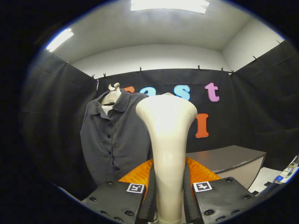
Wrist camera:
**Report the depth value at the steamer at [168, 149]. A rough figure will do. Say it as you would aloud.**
Eleven centimetres.

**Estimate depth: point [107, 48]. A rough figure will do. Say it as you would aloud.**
Two hundred twenty-three centimetres.

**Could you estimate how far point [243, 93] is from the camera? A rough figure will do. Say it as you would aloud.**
Ninety-three centimetres.

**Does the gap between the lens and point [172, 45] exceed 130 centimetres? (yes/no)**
Yes.

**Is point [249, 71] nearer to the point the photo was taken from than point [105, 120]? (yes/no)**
No.

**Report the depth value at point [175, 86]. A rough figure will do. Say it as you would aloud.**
One hundred twenty-seven centimetres.

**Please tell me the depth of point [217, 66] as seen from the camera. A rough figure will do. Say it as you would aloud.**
One hundred seventy-eight centimetres.

